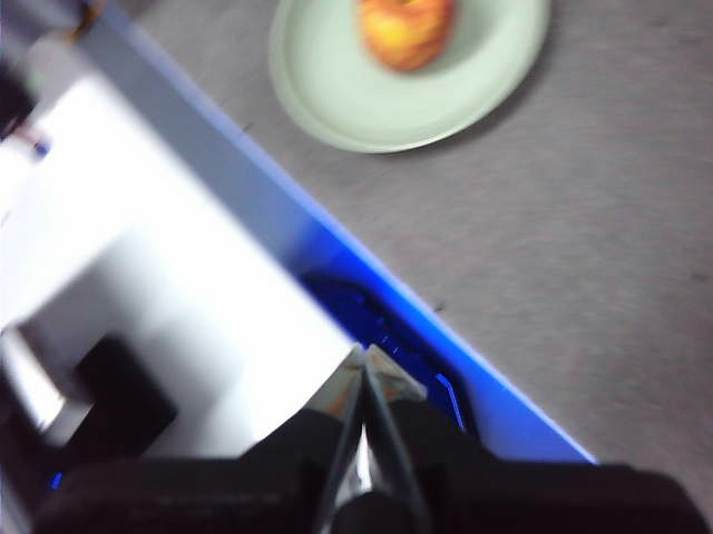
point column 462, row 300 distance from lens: 34.6 centimeters.
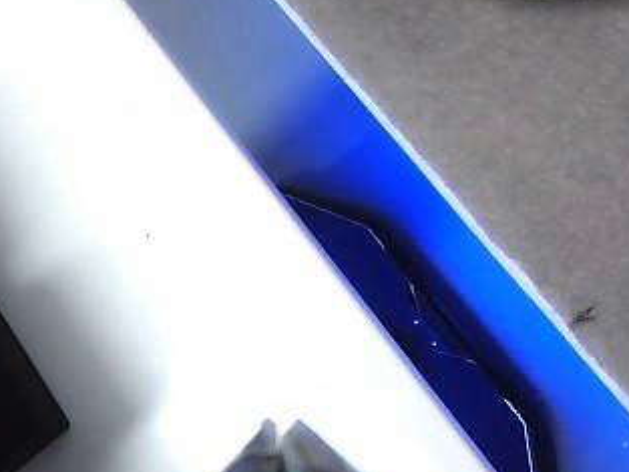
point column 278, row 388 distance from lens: 34.5 centimeters.
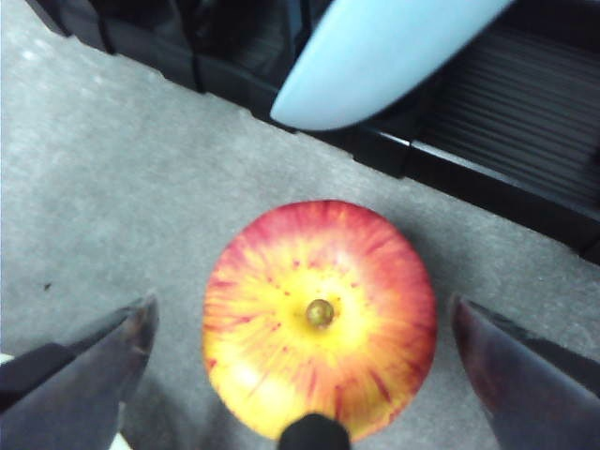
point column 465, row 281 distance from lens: 16.8 centimeters.
